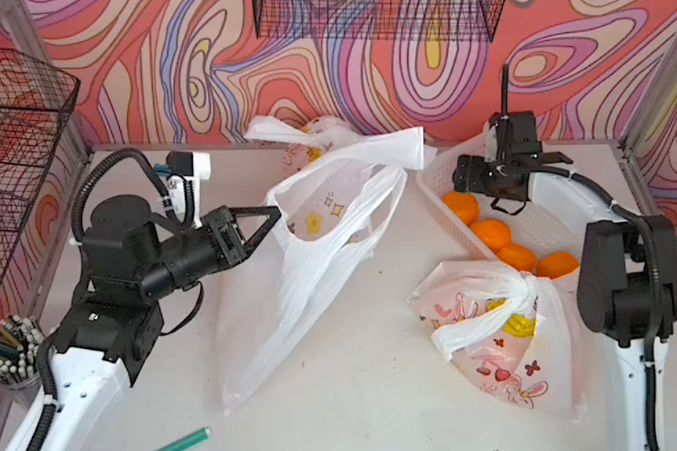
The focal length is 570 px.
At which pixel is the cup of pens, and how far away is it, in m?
(3, 346), 0.771 m
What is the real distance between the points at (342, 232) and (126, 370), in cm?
25.4
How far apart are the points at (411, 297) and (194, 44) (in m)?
0.616
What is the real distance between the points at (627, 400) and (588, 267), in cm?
15.3
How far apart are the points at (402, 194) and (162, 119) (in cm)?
76.6
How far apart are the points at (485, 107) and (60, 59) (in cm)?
84.7
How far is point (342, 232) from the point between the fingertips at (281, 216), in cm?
10.7
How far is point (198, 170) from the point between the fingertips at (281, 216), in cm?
11.5
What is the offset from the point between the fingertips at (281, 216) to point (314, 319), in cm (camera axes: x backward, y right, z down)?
1.7, 4.2, 12.2
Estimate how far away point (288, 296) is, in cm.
66.8
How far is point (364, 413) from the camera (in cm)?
87.5
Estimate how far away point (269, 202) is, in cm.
71.1
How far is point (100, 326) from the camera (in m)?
0.544
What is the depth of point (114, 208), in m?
0.567
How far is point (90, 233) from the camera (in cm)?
54.1
